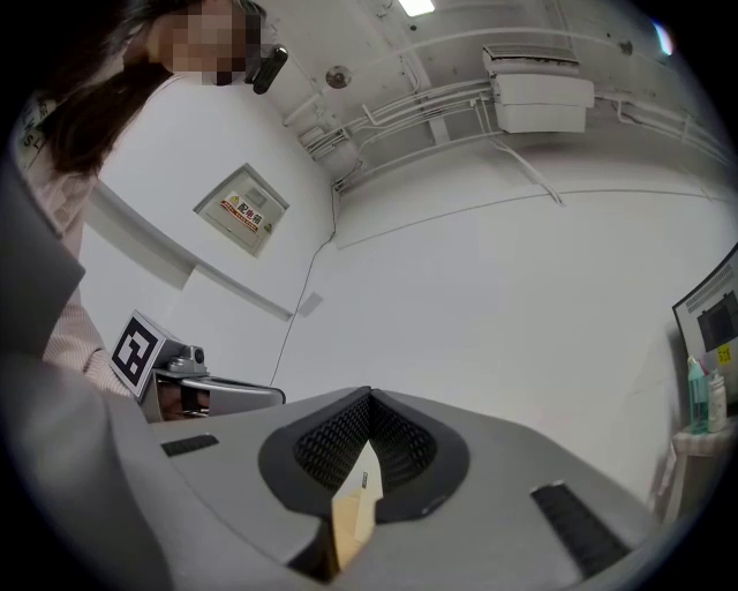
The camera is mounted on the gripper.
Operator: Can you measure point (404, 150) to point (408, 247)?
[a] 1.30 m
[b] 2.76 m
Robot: [a]
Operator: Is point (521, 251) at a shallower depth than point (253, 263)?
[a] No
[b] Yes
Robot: [b]
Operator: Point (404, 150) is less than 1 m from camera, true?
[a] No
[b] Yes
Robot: [a]
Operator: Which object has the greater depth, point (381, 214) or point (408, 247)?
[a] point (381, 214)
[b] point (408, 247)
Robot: [a]
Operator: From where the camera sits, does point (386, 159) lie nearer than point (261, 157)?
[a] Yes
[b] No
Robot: [b]
